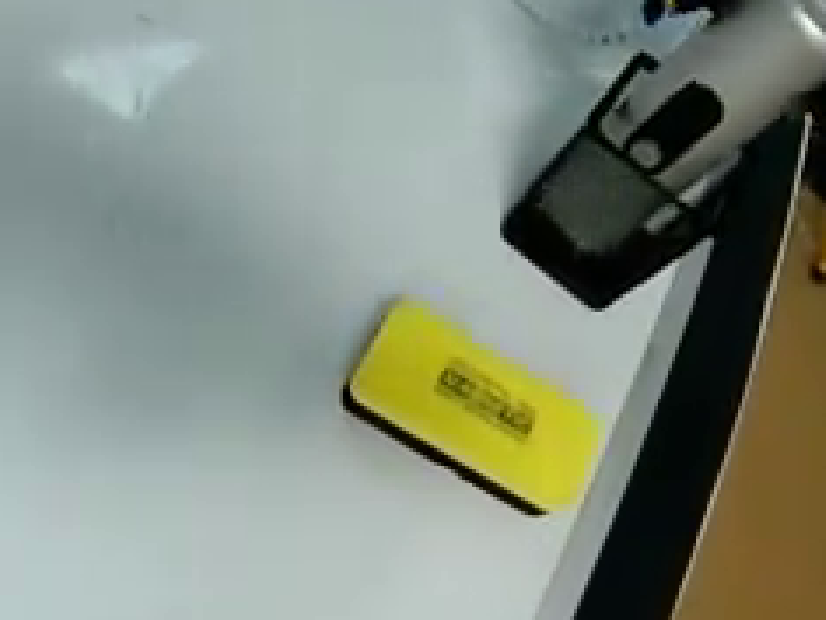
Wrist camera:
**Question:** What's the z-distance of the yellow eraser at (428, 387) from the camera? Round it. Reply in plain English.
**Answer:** From the lens, the yellow eraser at (428, 387) is about 31 centimeters away.

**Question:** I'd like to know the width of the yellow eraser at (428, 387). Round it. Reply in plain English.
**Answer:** The real-world width of the yellow eraser at (428, 387) is close to 5 centimeters.

